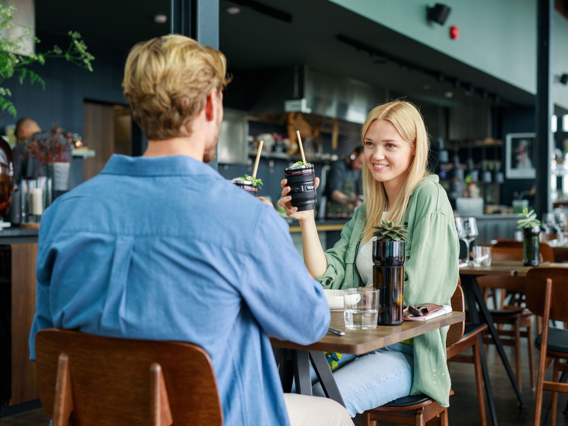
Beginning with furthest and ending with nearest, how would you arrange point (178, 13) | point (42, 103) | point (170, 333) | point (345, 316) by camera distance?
point (42, 103)
point (178, 13)
point (345, 316)
point (170, 333)

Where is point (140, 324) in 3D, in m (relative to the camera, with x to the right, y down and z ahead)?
(-0.25, 0.20, 1.10)

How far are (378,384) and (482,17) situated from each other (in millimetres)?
8491

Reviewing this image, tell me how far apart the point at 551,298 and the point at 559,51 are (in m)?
11.1

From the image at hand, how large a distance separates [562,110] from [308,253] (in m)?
12.7

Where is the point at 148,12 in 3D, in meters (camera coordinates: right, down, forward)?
(-1.33, -1.96, 6.15)

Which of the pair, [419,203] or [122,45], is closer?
[419,203]

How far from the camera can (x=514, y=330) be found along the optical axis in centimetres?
369

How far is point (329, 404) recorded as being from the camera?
1491mm

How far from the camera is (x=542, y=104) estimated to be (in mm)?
7074

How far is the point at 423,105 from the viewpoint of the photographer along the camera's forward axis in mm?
12504

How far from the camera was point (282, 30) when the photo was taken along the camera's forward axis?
6.90 metres

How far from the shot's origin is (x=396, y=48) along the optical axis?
7.71 metres

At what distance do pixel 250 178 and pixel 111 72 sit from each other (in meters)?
6.47

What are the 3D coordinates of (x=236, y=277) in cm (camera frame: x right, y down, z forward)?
(-9, 12, 113)

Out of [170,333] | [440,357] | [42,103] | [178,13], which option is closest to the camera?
[170,333]

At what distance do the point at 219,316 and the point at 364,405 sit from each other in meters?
0.83

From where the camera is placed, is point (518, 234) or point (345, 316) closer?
point (345, 316)

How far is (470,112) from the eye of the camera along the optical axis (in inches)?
512

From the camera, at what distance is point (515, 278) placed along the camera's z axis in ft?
12.8

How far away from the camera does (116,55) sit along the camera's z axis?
25.5ft

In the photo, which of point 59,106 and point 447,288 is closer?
point 447,288

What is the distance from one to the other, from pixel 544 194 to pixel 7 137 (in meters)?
5.82
